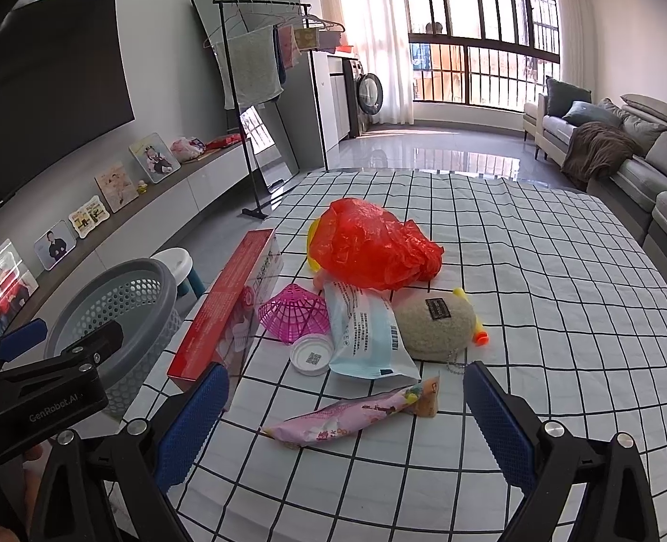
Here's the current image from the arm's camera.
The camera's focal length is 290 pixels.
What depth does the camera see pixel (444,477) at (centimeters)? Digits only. 15.2
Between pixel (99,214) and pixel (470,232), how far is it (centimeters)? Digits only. 125.7
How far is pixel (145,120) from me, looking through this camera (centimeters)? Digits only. 109.3
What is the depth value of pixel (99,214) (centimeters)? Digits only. 88.1
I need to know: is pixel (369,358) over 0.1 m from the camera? Yep
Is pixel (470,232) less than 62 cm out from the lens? Yep
